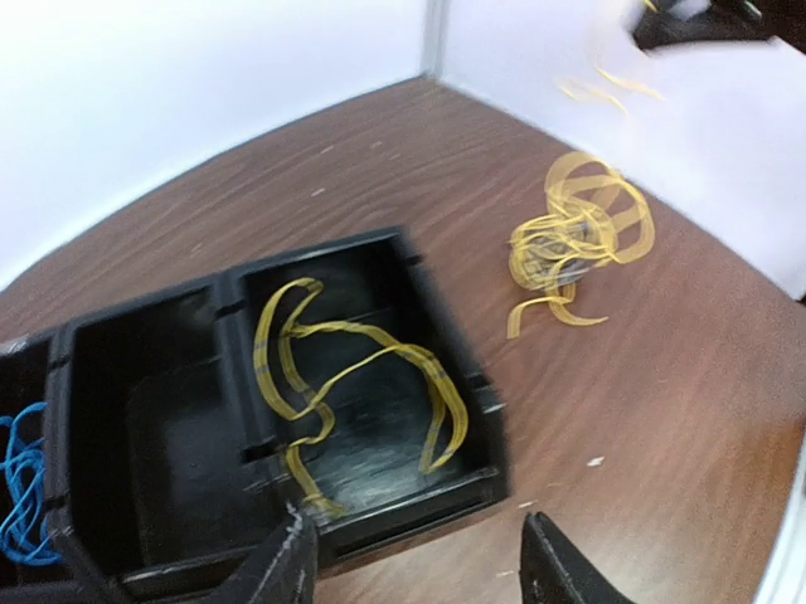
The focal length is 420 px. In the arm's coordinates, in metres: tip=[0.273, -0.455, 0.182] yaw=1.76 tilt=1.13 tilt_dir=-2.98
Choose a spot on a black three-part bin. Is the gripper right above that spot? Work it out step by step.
Black three-part bin: pixel (169, 483)
Spot straight below the gripper: (402, 582)
Gap right in the picture ≈ -0.159 m
Gap up in the picture ≈ 0.046 m
Picture right, in the arm's axes = (cos(yaw), sin(yaw)) = (cos(1.76), sin(1.76)) = (-0.188, 0.982)
Picture up, in the arm's axes = (-sin(yaw), cos(yaw)) = (-0.982, -0.188)
Move = gap right × picture right + gap up × picture up = -0.159 × (-0.188, 0.982) + 0.046 × (-0.982, -0.188) = (-0.015, -0.165) m
Target = tip + move = (0.273, -0.455) + (-0.015, -0.165) = (0.258, -0.620) m
Length of the move = √((-0.015)² + (-0.165)²) = 0.166 m
Lined up (within 0.02 m)? 0.166 ≥ 0.02, so no
